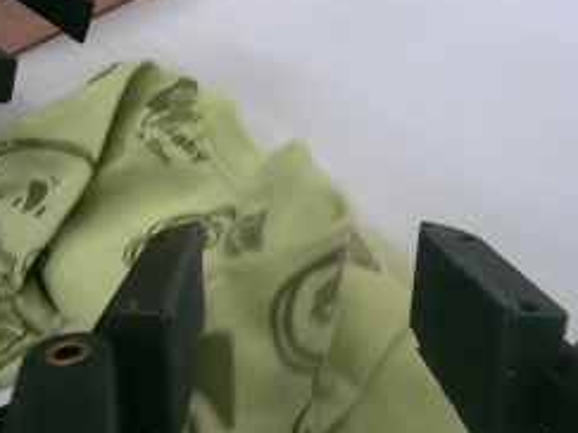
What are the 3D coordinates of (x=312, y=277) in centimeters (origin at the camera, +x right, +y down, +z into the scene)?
(0.6, 1.6, 13.4)

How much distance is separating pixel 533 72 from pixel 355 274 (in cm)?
19.5

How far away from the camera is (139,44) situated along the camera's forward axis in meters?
0.357

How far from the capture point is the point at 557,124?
262 millimetres

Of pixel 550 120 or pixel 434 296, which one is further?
pixel 550 120

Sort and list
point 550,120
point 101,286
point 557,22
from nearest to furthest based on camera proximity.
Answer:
point 101,286, point 550,120, point 557,22

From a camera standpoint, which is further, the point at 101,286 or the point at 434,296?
the point at 101,286

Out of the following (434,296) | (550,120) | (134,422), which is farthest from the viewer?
(550,120)

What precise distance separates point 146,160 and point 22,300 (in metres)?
0.072

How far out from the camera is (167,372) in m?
0.069

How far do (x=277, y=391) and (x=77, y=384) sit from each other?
0.078m

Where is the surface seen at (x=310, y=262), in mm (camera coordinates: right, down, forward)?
(5, 12, 135)

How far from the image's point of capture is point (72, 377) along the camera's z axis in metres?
0.059

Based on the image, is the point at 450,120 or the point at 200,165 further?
the point at 450,120

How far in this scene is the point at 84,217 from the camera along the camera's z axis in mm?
197

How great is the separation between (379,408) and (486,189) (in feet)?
0.430

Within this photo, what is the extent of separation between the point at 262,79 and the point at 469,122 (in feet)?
0.399

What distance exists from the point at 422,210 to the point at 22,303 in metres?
0.172

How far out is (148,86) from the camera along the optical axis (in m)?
0.204

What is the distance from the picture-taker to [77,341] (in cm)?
6.6

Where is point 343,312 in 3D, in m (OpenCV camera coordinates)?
(0.016, 0.029, 0.156)

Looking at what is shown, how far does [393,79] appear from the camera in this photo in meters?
0.299

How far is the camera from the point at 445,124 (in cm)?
27.1
